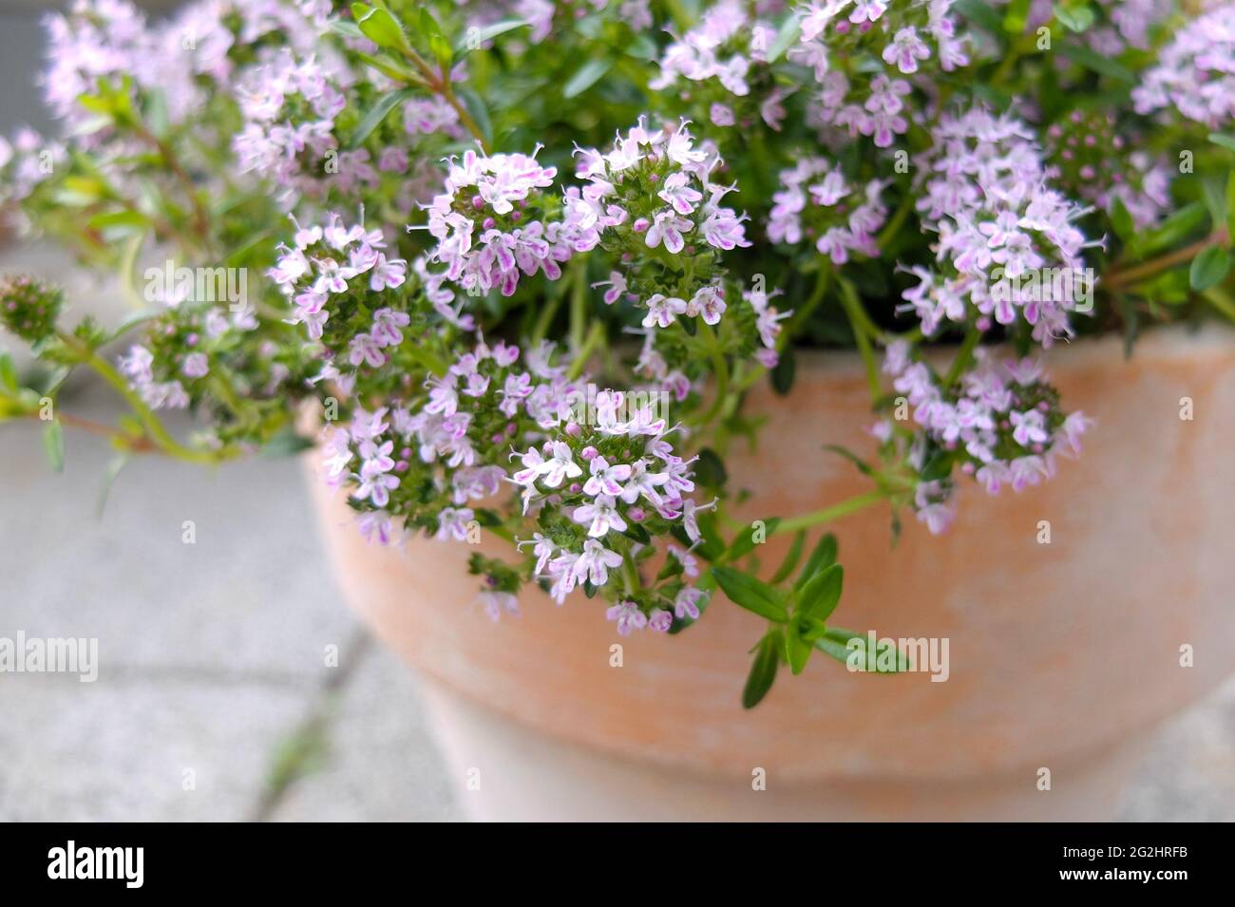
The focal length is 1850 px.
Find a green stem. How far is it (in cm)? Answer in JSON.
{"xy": [141, 407], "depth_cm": 27.1}
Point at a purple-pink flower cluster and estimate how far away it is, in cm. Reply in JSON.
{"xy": [997, 231], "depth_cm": 22.9}
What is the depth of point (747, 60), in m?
0.25
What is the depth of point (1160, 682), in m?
0.29
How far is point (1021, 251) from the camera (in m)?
0.23
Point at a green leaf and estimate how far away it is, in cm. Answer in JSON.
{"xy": [844, 651], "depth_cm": 22.4}
